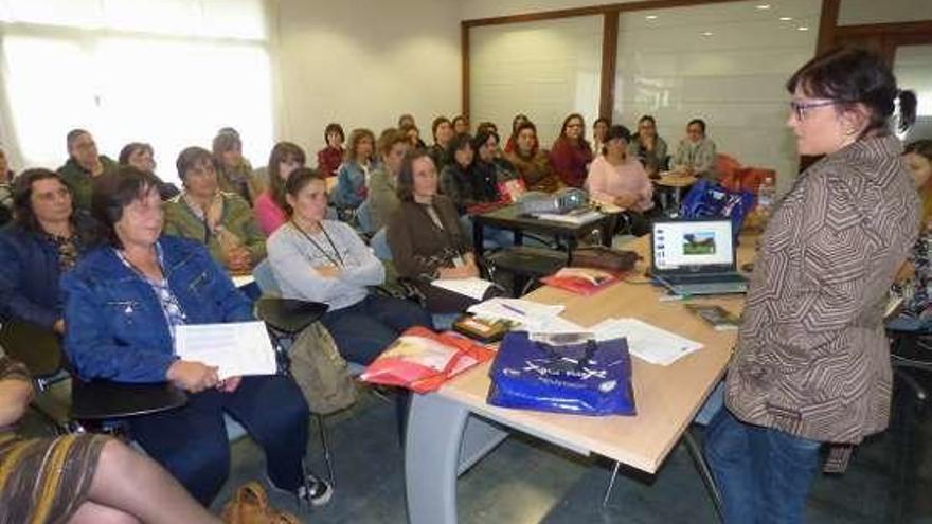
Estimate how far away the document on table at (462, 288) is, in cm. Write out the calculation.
Edges: (431, 282), (485, 297)
True span ≈ 26.2 cm
Apparent span = √((485 - 431)² + (297 - 282)²) = 56 px
Focal length ≈ 570 px
Distance from the camera = focal length × true span / apparent span = 570 × 26.2 / 56 = 266.7 cm
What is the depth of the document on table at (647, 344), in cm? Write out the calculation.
Edges: (591, 328), (703, 347)
True span ≈ 34.7 cm
Apparent span = √((703 - 591)² + (347 - 328)²) = 114 px
Distance from the camera = focal length × true span / apparent span = 570 × 34.7 / 114 = 173.5 cm
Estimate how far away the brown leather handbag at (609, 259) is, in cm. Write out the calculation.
Edges: (573, 253), (636, 263)
True span ≈ 27.8 cm
Apparent span = √((636 - 573)² + (263 - 253)²) = 64 px
Distance from the camera = focal length × true span / apparent span = 570 × 27.8 / 64 = 247.6 cm
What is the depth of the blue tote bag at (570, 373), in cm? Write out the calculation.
Edges: (489, 370), (632, 379)
True span ≈ 34.5 cm
Apparent span = √((632 - 489)² + (379 - 370)²) = 143 px
Distance from the camera = focal length × true span / apparent span = 570 × 34.5 / 143 = 137.5 cm
